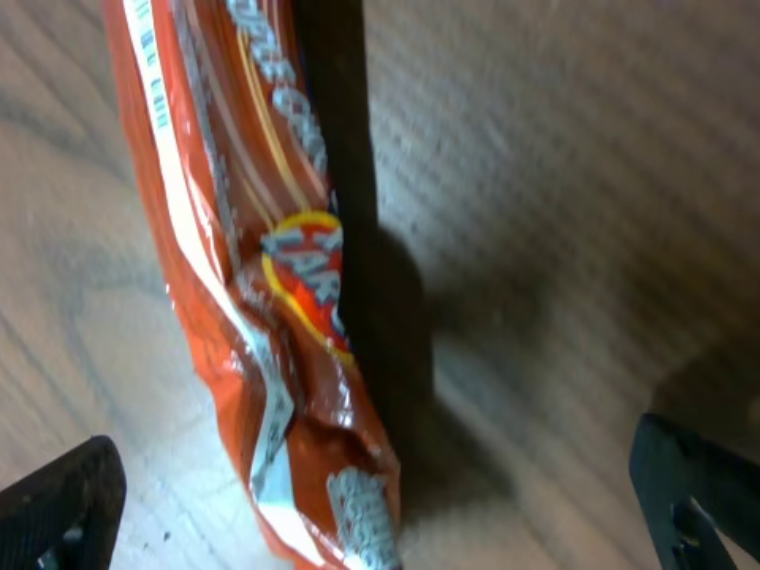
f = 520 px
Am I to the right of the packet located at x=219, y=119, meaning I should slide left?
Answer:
Yes
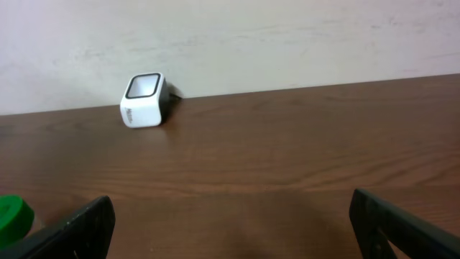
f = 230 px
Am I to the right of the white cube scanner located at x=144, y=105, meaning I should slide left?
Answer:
Yes
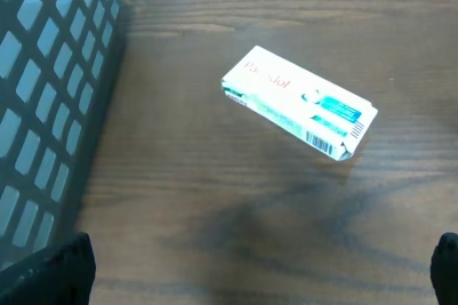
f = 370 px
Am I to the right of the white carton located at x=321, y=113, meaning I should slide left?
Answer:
No
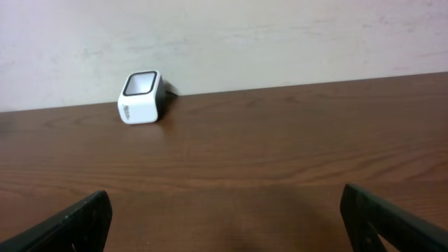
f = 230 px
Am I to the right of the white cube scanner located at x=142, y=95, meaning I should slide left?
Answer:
Yes
